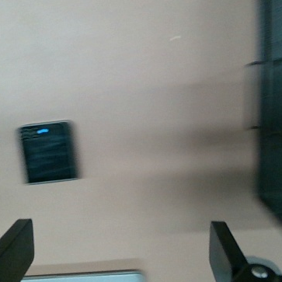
Q: How far forward is the small black phone near (49, 153), measured from the fingertips along where the gripper points? Use a full sentence.
A: The along-axis distance from the fingertips to the small black phone near (49, 153) works out to 258mm.
Q: What lateral offset do the fingertips have to make up to be aligned with the small black phone near (49, 153)? Use a full sentence.
A: The sideways correction needed to align the end effector with the small black phone near (49, 153) is 120mm to the left.
